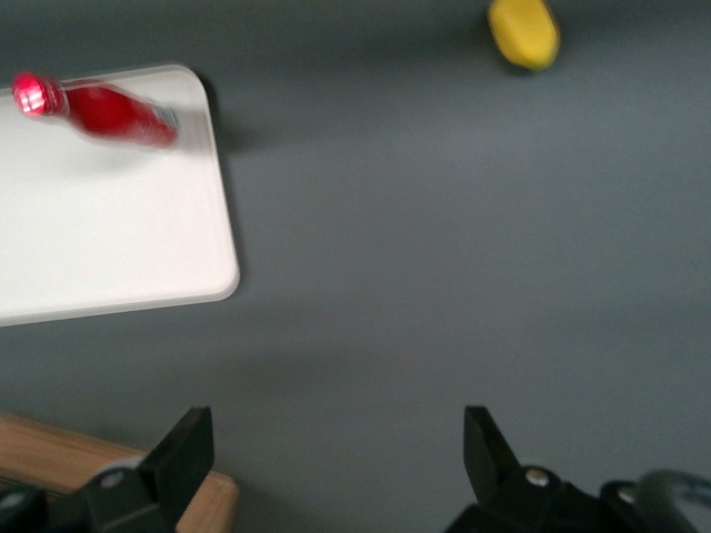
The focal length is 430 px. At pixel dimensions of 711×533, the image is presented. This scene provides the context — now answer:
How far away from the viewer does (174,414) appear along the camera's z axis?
0.56m

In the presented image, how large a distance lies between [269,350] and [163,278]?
15.9 centimetres

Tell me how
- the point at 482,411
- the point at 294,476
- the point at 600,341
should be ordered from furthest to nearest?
the point at 294,476 > the point at 600,341 > the point at 482,411

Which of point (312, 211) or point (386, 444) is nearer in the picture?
point (312, 211)

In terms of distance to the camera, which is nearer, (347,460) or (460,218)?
(460,218)

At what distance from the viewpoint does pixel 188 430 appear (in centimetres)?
12.3

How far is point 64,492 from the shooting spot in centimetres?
47.5

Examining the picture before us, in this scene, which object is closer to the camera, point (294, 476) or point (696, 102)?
point (696, 102)

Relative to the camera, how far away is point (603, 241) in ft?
1.67

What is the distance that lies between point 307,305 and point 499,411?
0.923 ft

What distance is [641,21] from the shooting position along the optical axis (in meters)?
0.47

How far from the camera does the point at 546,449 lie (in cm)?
55.5

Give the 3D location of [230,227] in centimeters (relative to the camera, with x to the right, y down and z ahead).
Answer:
(-15.8, -4.9, 52.0)

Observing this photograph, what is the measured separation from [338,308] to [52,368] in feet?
1.27

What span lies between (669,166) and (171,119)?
57.7 cm

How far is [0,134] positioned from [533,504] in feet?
2.18

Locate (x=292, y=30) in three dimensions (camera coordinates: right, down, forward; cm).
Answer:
(-7.7, -26.9, 48.2)

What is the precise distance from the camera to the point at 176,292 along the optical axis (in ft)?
1.75

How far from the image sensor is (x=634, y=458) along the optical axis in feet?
1.82

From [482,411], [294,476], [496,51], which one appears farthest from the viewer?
[294,476]

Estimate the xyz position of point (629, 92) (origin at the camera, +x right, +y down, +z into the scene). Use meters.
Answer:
(0.305, -0.198, 0.481)

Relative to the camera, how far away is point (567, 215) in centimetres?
50.5

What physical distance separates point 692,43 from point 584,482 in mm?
547
